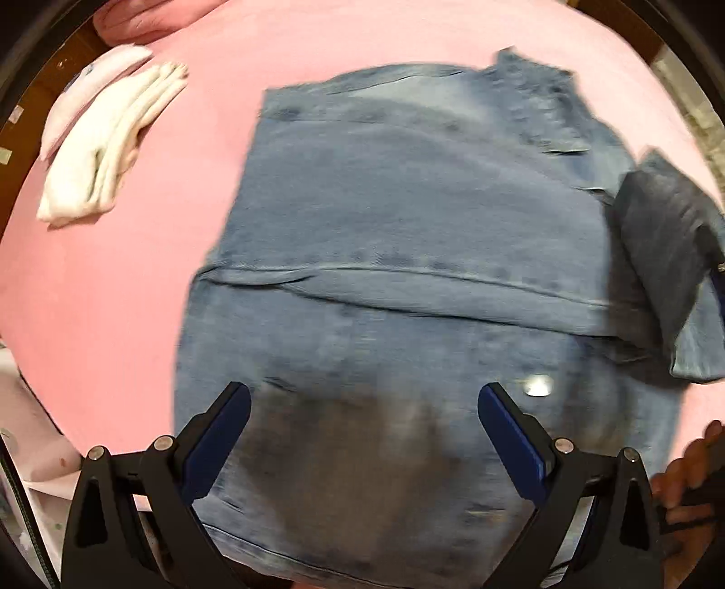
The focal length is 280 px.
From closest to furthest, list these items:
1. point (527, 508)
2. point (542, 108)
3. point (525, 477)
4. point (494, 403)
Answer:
1. point (525, 477)
2. point (494, 403)
3. point (527, 508)
4. point (542, 108)

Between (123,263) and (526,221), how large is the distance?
371 mm

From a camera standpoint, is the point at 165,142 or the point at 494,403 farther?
the point at 165,142

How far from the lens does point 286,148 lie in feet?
0.673

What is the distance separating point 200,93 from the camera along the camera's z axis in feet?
0.773

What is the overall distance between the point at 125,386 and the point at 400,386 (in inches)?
9.82

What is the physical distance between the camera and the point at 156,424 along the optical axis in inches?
7.09

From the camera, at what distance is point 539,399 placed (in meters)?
0.159

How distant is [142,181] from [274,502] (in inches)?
13.70

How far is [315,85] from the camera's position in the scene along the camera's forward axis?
219 millimetres

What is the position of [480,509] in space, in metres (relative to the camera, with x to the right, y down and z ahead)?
(0.086, 0.144, 0.147)

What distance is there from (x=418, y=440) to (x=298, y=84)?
346mm

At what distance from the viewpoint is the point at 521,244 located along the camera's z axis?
0.582ft

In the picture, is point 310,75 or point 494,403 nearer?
point 494,403

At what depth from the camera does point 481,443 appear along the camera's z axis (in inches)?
6.24

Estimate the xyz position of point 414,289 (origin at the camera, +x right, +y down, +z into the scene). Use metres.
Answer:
(0.035, -0.012, 0.176)

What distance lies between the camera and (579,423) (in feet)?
0.493

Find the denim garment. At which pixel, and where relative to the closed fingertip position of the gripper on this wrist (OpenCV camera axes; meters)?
(407, 217), offset (0.033, -0.099, 0.057)
